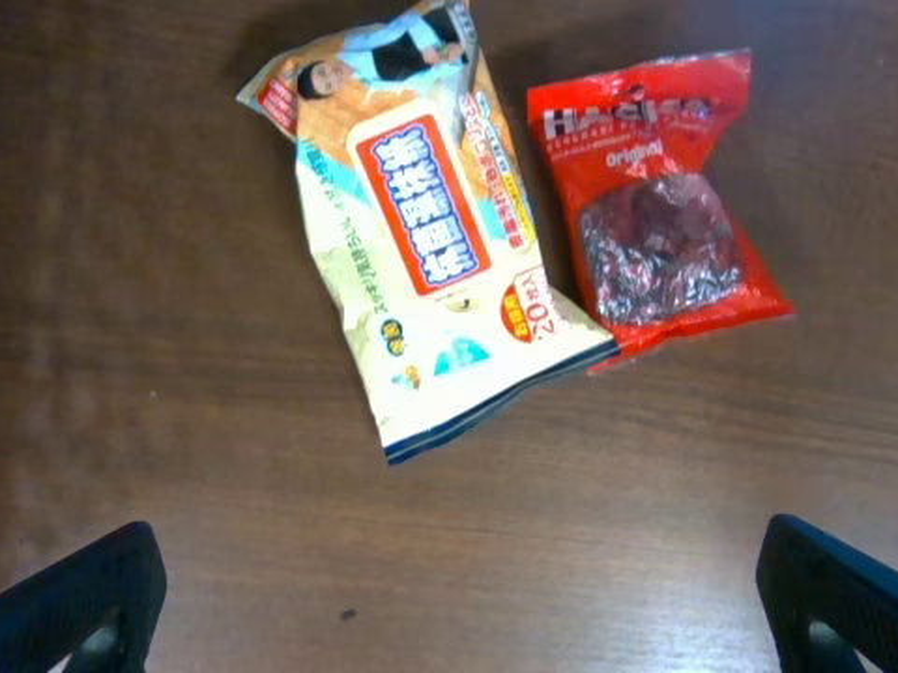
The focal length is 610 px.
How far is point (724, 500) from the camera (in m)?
0.360
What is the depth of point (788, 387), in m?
0.364
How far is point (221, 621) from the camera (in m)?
0.334
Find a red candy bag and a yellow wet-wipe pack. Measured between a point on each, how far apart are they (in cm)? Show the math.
Red candy bag: at (627, 124), depth ≈ 32.3 cm
Yellow wet-wipe pack: at (461, 328), depth ≈ 32.0 cm
Difference in the image plane ≈ 14.0 cm
Depth difference = 32.3 - 32.0 = 0.3 cm
Distance = √(difference in the image plane² + depth difference²) = √(14.0² + 0.3²) = 14.0 cm
